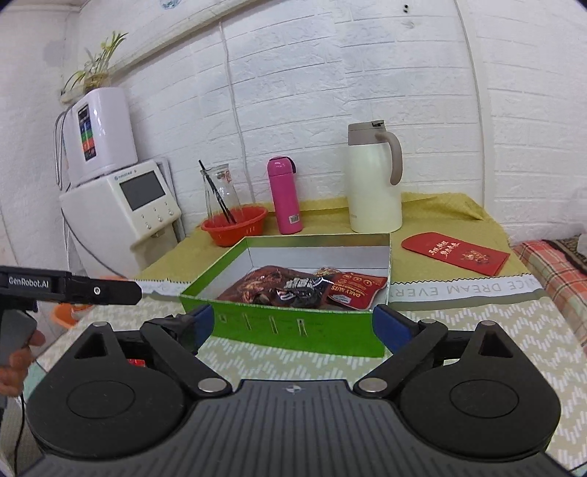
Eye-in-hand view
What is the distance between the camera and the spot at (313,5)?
The depth is 52.7 cm.
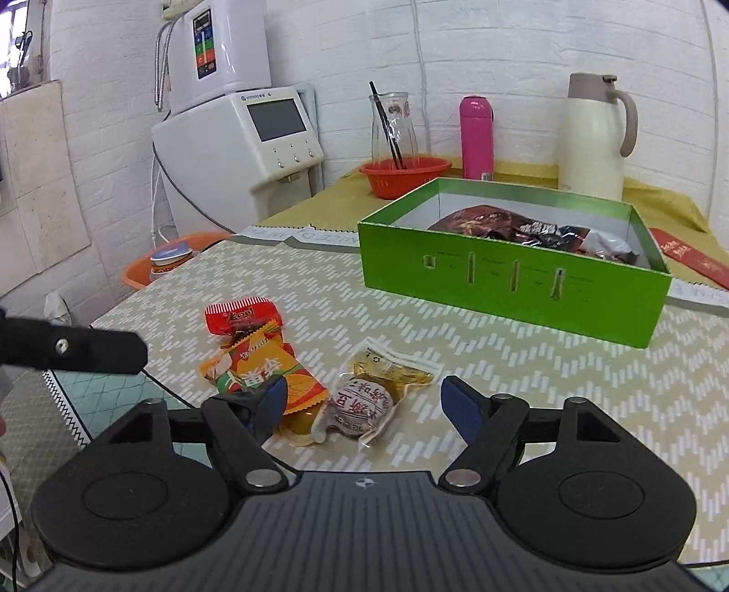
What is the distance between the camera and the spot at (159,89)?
The depth is 56.5 cm.
